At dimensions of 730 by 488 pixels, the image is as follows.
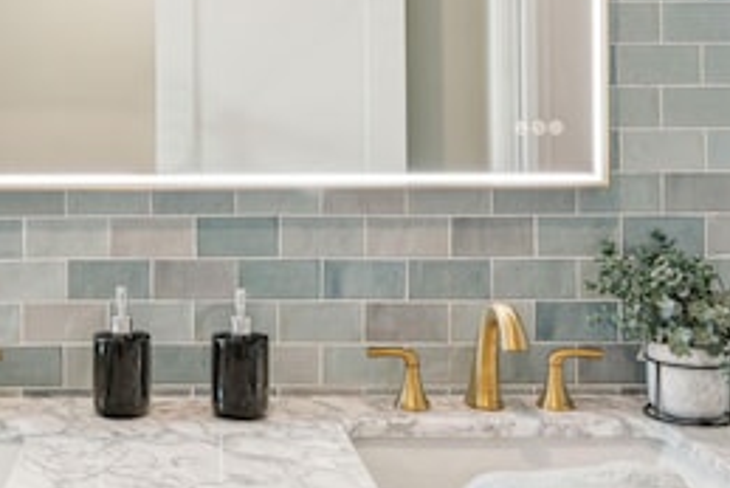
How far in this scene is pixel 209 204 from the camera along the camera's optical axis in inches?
67.5

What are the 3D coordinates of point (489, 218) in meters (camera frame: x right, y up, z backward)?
(0.19, 0.04, -1.78)

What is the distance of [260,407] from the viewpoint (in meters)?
1.62

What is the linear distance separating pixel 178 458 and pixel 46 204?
475mm

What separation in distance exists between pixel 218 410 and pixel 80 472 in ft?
0.92

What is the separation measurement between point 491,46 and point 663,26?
0.86 ft

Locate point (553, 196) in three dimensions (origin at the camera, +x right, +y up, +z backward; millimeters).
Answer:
(286, 79, -1795)

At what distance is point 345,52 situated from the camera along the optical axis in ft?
5.65

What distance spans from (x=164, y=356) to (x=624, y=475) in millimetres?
711

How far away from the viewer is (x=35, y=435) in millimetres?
1525

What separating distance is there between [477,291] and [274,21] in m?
0.52

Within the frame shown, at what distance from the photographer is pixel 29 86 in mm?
1642

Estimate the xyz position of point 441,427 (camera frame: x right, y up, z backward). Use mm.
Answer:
(102, -258, -1673)

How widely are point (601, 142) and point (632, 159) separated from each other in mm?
58

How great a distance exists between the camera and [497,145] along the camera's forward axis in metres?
1.78

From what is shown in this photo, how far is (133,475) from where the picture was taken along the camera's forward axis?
138 centimetres

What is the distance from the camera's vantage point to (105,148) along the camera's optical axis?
1.67m

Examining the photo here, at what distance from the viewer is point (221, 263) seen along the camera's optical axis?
1.72m
